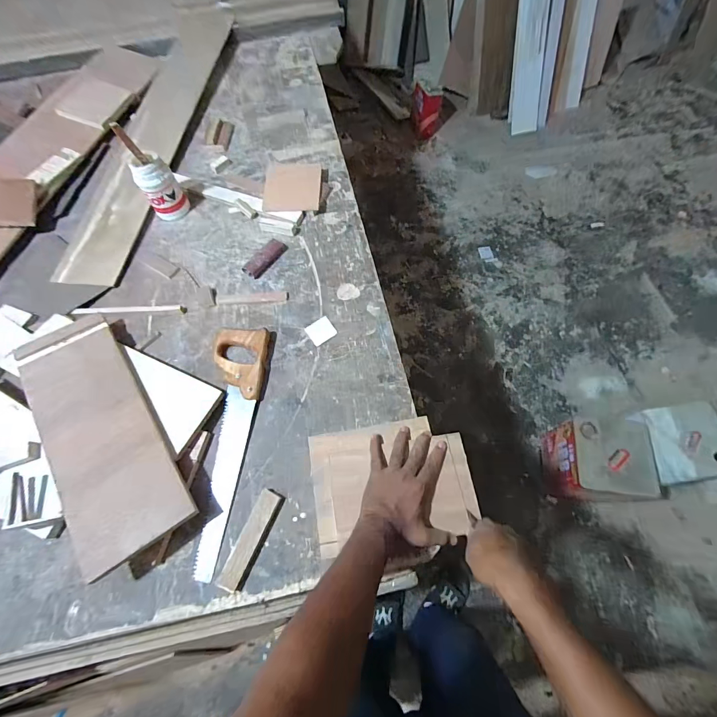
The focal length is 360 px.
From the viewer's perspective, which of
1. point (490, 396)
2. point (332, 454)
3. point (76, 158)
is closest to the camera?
point (332, 454)

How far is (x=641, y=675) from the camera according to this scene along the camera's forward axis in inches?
42.83

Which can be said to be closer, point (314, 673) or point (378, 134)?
point (314, 673)

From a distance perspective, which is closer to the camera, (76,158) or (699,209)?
(76,158)

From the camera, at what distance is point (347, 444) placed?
2.016ft

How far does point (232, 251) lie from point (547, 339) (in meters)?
1.384

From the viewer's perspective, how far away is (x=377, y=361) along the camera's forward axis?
2.252ft

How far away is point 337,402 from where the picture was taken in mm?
656

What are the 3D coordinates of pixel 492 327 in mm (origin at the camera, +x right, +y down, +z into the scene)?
(609, -142, 1625)

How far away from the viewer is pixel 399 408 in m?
0.648

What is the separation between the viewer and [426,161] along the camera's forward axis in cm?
206.2

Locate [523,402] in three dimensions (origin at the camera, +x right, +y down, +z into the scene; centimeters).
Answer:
(68.1, 18.3, 147.6)

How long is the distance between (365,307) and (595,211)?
6.015 ft

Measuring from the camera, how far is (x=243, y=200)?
84.4 cm

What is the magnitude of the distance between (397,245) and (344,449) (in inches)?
58.19

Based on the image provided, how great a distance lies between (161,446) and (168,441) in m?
0.013

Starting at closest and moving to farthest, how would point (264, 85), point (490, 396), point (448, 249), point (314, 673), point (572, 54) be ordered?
point (314, 673), point (264, 85), point (490, 396), point (448, 249), point (572, 54)

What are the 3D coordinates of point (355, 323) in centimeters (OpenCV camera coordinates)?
(-0.6, -7.0, 72.2)

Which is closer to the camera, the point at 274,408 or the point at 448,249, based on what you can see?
the point at 274,408

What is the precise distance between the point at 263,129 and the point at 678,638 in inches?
78.11

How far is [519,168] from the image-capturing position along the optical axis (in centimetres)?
198.5

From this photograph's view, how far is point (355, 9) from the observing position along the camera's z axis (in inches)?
81.92

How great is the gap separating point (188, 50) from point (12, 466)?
1.273 meters
